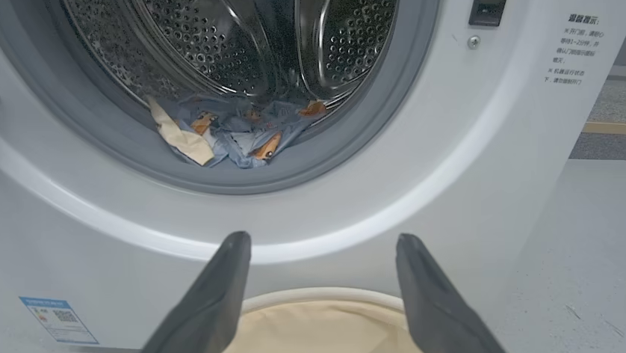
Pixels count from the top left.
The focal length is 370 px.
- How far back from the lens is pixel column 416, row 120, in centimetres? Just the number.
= 30.7
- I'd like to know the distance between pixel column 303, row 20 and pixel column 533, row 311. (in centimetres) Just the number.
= 63.1
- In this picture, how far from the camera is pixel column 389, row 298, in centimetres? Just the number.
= 37.5
